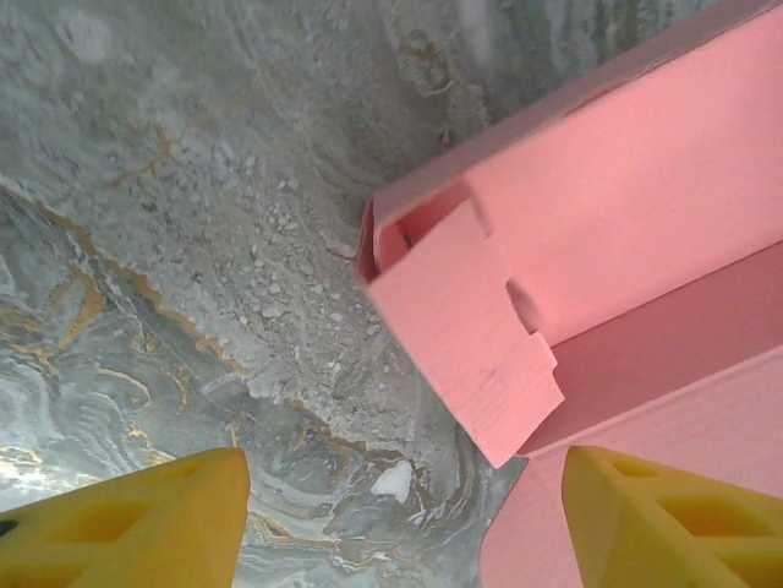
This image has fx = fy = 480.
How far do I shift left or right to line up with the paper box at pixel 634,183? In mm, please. 77 mm to the right
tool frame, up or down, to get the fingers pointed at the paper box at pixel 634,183 up
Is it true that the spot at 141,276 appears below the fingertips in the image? no
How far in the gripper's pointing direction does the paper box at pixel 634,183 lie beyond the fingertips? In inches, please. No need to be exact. approx. 4 in
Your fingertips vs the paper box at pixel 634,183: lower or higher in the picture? lower
